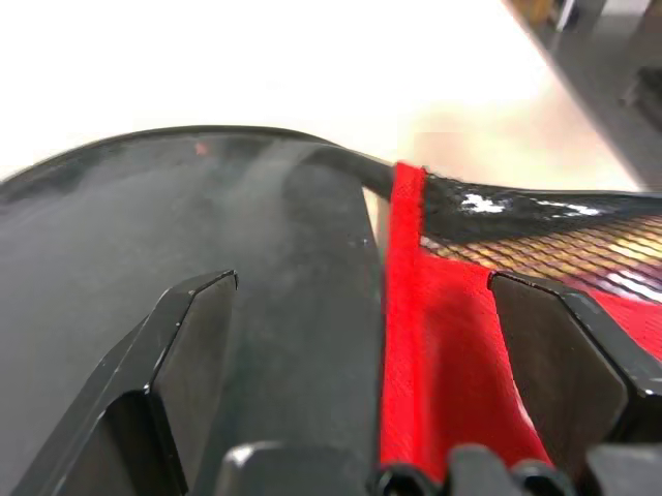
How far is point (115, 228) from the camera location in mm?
152

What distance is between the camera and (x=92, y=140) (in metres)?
0.224

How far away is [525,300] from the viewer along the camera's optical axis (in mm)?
87

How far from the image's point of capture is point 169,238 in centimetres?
14.8

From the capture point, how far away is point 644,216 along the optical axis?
0.135 meters

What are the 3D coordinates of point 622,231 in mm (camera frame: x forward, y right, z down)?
(131, 95, -6)

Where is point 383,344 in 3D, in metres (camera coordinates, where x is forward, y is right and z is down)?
(0.110, 0.014, 0.026)

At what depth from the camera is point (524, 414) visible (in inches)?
3.75

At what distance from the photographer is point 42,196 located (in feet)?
0.537

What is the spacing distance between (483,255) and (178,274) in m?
0.100

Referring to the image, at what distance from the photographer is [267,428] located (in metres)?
0.097

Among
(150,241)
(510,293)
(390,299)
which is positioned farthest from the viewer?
(150,241)

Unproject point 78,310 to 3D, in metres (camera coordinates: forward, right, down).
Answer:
(0.126, -0.078, 0.019)

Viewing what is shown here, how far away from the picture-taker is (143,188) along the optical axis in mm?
168

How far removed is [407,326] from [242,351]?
4.6 centimetres

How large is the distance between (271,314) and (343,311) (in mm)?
21

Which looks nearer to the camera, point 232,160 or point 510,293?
point 510,293

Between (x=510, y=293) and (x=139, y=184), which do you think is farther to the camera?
(x=139, y=184)

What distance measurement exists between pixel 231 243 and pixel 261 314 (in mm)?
37

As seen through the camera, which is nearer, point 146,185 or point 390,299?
point 390,299

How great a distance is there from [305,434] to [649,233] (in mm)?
125

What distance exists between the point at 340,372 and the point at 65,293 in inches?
3.65

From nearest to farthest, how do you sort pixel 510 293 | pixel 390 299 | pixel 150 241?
pixel 510 293 → pixel 390 299 → pixel 150 241
